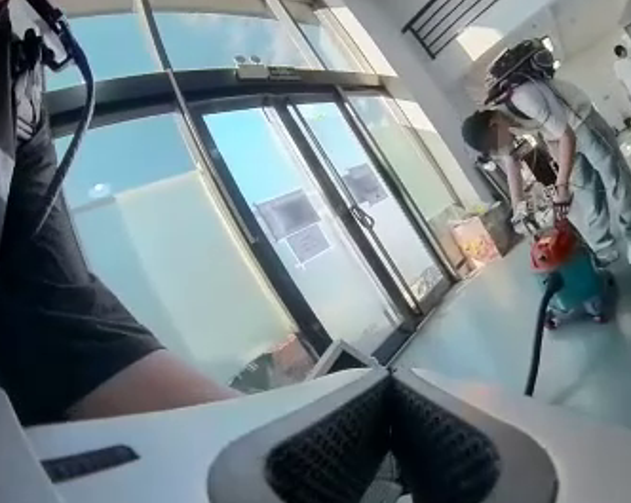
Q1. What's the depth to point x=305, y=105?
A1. Point x=305, y=105 sits about 266 centimetres away.

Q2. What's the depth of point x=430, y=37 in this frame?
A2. Roughly 371 centimetres.

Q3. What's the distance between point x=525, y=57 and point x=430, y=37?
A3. About 374 centimetres apart.

